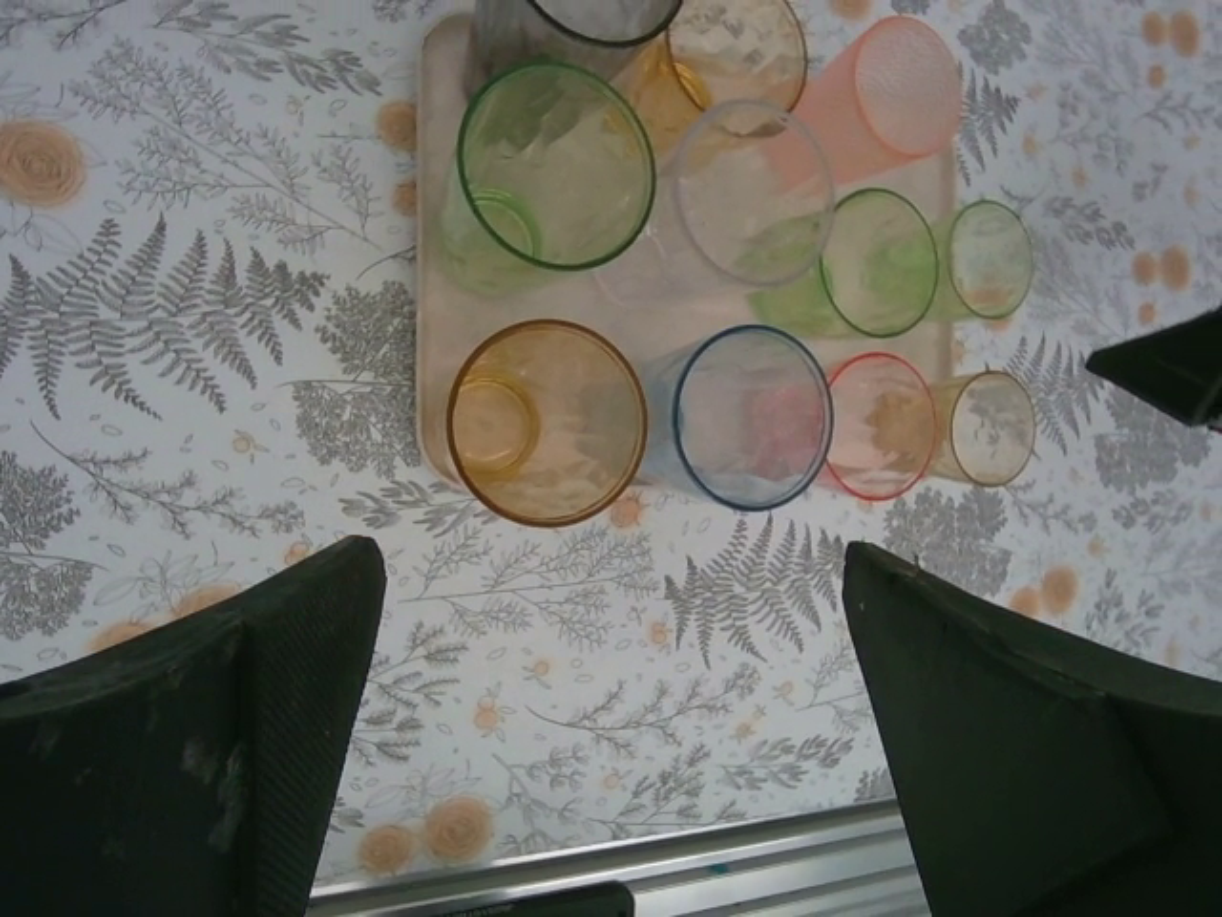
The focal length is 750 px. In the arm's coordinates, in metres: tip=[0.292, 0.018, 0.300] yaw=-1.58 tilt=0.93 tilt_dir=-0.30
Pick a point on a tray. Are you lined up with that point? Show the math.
Tray: at (434, 383)
Going straight down, the gripper lands at: (431, 498)
Error right in the picture: about 0.000 m
Error up in the picture: about 0.065 m
Picture right, in the arm's axes = (cos(yaw), sin(yaw)) = (cos(-1.58), sin(-1.58)) = (-0.009, -1.000)
Picture up, in the arm's axes = (-sin(yaw), cos(yaw)) = (1.000, -0.009)
Move = error right * picture right + error up * picture up = 0.000 * (-0.009, -1.000) + 0.065 * (1.000, -0.009) = (0.065, -0.001) m
Target = tip + move = (0.292, 0.018) + (0.065, -0.001) = (0.357, 0.017) m
Length of the move = sqrt(0.065^2 + (-0.001)^2) = 0.065 m
Lined up (within 0.02 m)? 0.065 >= 0.02, so no
